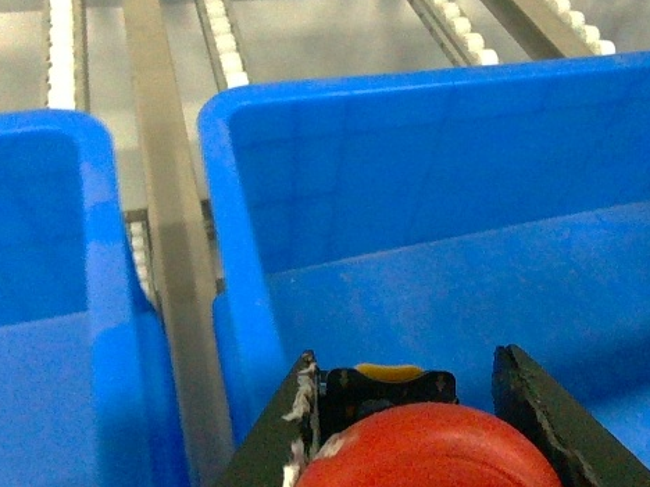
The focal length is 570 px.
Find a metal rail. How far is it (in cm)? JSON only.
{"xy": [167, 231], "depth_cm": 40.8}
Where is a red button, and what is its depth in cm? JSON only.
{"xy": [431, 486], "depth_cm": 6.8}
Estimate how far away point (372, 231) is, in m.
0.411
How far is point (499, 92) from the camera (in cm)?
33.5
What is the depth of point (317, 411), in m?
0.081
